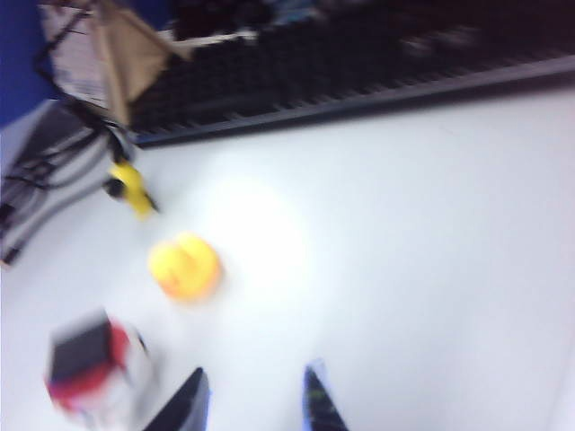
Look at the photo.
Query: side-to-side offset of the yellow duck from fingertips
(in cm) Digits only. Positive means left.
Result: 6.8
